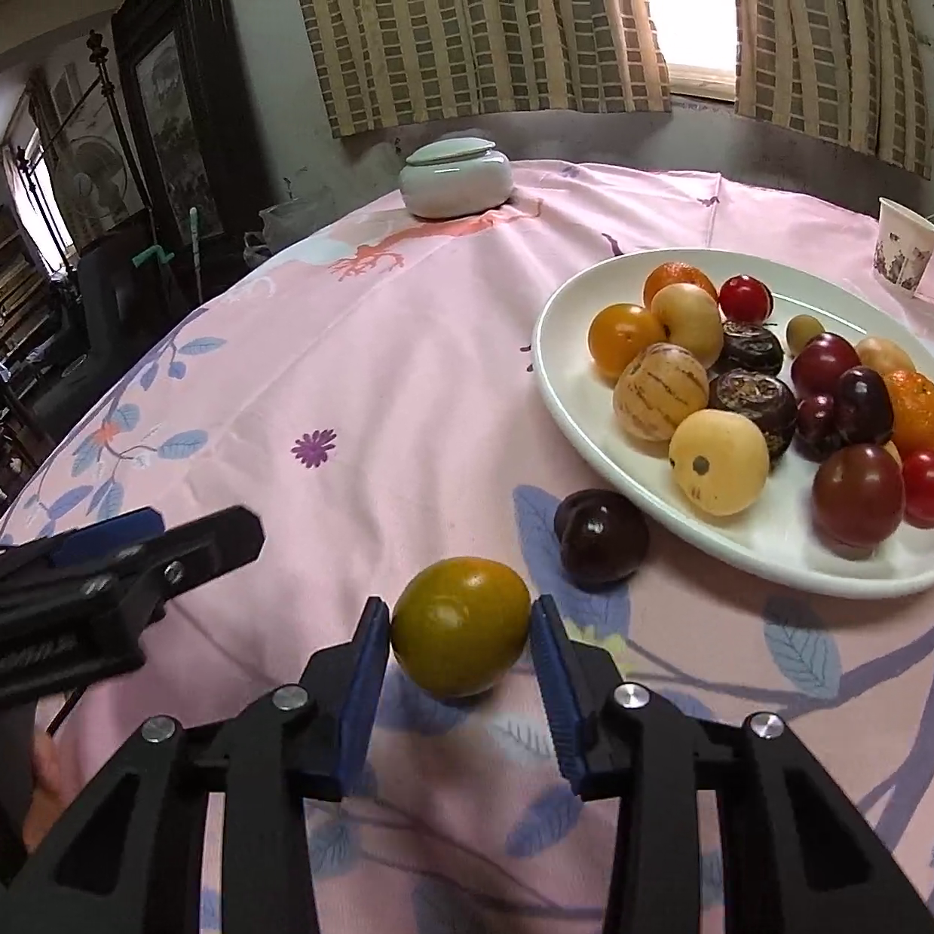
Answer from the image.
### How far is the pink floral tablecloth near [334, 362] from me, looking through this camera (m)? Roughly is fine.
about 0.28 metres

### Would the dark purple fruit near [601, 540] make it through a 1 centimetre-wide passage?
no

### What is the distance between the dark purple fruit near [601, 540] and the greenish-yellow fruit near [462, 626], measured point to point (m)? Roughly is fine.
about 0.06 metres

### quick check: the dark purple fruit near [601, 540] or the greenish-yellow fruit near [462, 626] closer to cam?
the greenish-yellow fruit

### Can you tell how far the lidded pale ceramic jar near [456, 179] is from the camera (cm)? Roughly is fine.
about 43 centimetres

